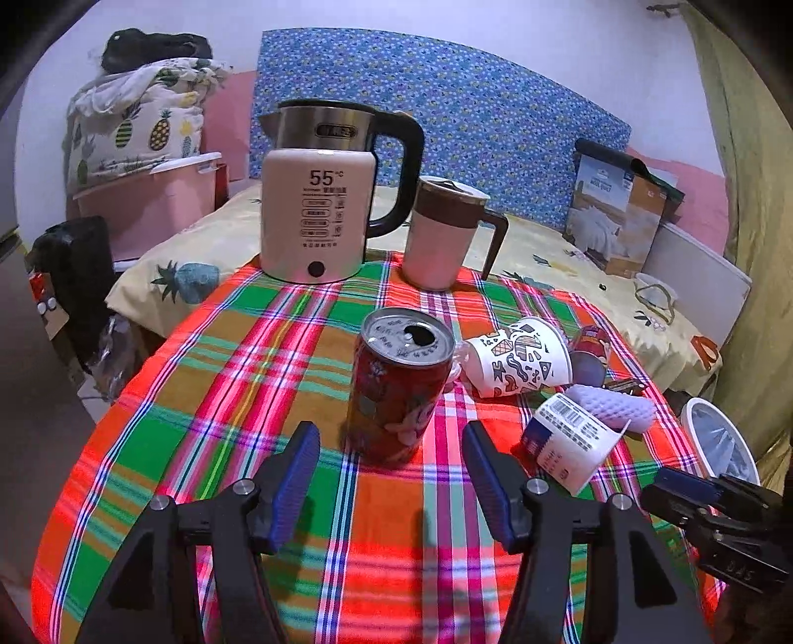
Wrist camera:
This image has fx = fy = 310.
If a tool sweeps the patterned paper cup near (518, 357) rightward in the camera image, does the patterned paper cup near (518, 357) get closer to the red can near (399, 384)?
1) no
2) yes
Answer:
1
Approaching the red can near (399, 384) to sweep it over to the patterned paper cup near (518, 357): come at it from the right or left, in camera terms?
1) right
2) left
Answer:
2
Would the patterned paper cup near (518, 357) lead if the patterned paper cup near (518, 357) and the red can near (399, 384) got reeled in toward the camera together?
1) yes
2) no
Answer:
2
